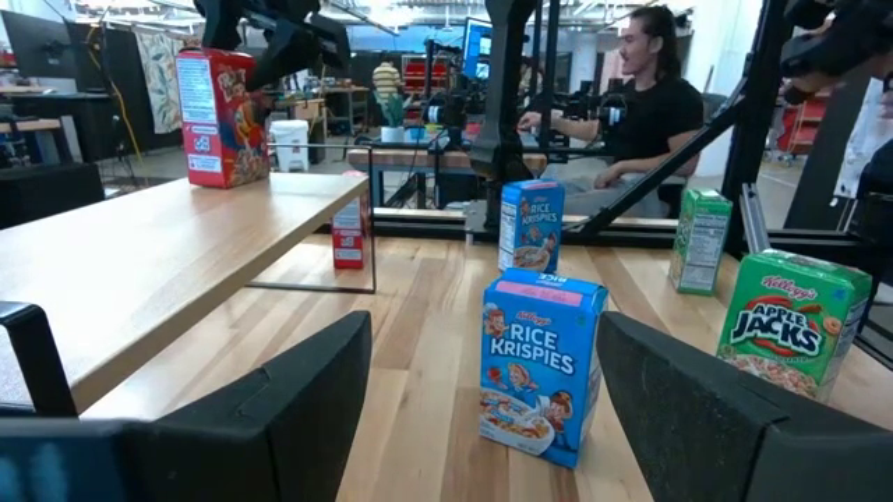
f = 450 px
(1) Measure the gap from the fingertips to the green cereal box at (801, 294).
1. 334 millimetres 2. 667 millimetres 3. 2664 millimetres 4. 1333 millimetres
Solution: 1
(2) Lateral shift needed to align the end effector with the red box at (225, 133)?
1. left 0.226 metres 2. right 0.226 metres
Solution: 1
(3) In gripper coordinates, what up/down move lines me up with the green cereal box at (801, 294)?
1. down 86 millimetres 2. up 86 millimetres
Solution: 1
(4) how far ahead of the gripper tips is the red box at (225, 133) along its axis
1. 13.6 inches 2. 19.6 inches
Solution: 1
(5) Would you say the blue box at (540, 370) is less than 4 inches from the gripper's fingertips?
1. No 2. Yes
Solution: 1
